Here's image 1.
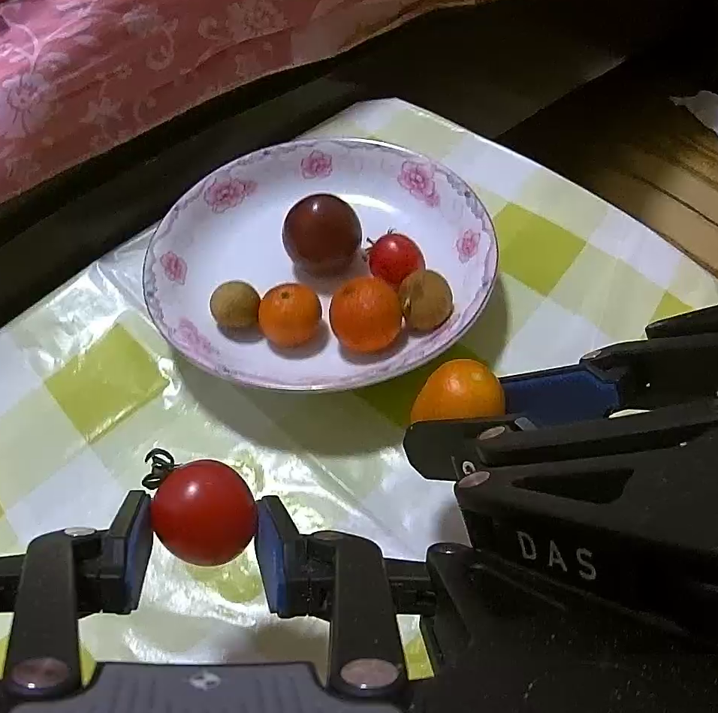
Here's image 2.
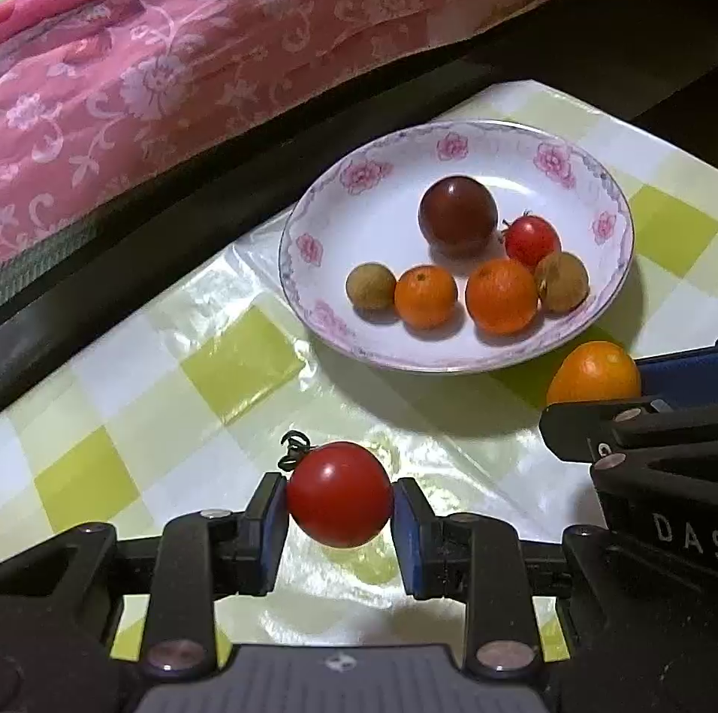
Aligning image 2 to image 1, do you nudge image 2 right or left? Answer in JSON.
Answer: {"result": "left"}
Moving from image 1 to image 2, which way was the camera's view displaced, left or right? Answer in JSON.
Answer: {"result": "left"}
